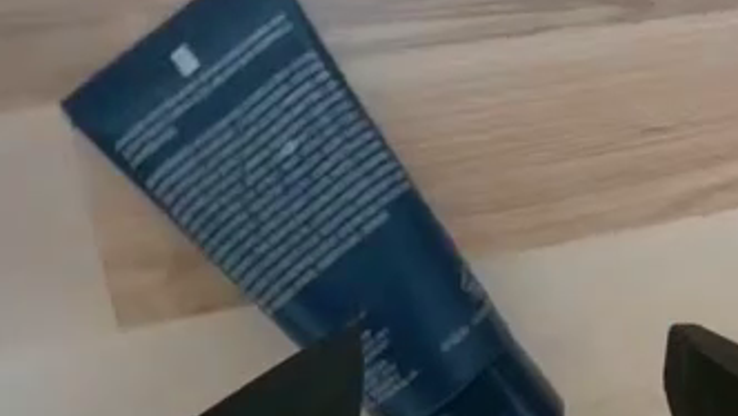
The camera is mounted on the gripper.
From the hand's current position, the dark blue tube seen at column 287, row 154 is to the left.
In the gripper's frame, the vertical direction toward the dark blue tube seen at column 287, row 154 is up.
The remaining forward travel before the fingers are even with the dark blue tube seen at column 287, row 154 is 20 mm.
